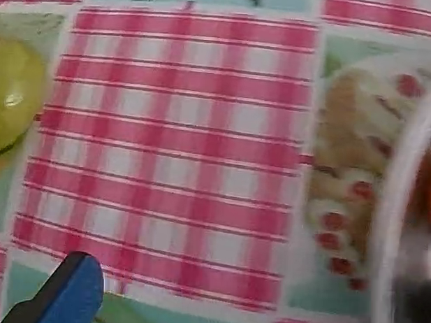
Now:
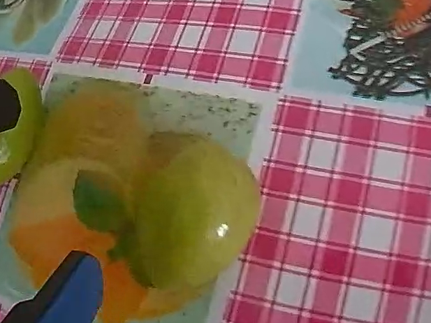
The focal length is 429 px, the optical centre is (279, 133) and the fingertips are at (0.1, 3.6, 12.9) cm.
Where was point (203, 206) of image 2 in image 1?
out of view
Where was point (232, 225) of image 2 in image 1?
[20, 97]
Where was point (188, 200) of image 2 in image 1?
out of view
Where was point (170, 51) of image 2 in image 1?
out of view
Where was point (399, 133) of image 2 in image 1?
[162, 24]
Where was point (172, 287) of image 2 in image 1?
out of view
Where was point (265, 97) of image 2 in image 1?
[69, 9]
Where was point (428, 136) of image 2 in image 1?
[185, 24]
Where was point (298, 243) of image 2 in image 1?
[77, 115]
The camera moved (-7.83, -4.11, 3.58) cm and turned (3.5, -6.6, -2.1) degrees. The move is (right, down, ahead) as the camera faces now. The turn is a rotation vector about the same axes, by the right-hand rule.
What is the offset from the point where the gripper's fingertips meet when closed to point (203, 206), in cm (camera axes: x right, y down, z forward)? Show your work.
In image 1: out of view, so can't triangulate
Depth ≈ 13.2 cm
Right of the camera = (x − centre x) × depth ÷ focal length = (203 − 279) × 13.2 ÷ 429 = -2.3 cm
Down from the camera = (y − centre y) × depth ÷ focal length = (206 − 133) × 13.2 ÷ 429 = 2.2 cm
From the fingertips = (right, down, depth) − fingertips = (-2.3, 2.2, 13.2) − (0.1, 3.6, 12.9) = (-2.4, -1.4, 0.3) cm
Between the fingers? maybe
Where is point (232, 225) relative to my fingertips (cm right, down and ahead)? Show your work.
In image 1: (20, 97)
Lens distortion: too large to triangulate
Depth ≈ 13.4 cm
Right of the camera = (x − centre x) × depth ÷ focal length = (232 − 279) × 13.4 ÷ 429 = -1.5 cm
Down from the camera = (y − centre y) × depth ÷ focal length = (225 − 133) × 13.4 ÷ 429 = 2.9 cm
From the fingertips = (right, down, depth) − fingertips = (-1.5, 2.9, 13.4) − (0.1, 3.6, 12.9) = (-1.6, -0.7, 0.5) cm
Between the fingers? maybe
